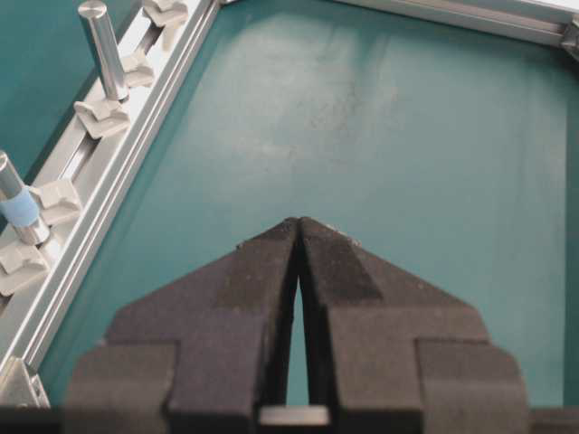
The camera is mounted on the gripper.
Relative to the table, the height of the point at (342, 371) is 7.0 inches.
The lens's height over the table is 9.4 inches.
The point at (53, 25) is 0.0 inches above the table.
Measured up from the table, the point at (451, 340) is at 6.9 inches.
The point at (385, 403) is 7.1 inches above the table.
